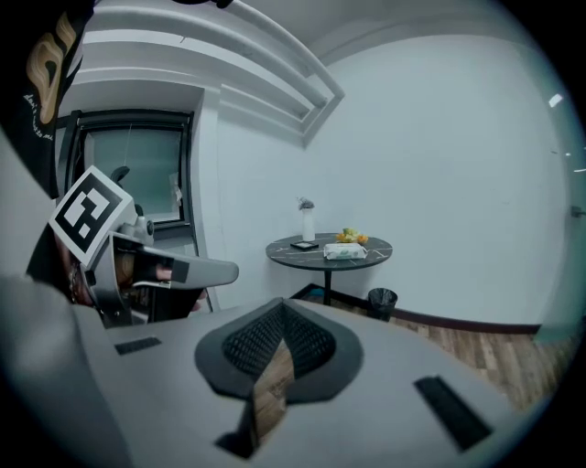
Work out how far pixel (x=184, y=224) is from the camera's viewpoint. In mm, please. Number only.
Answer: 817
Work out how far pixel (x=256, y=270) is from the camera's viewpoint. In mm, please. Number only.
Answer: 995
Work out how far pixel (x=356, y=202) is from the camera's viewpoint. In mm, please. Number only.
Answer: 1090
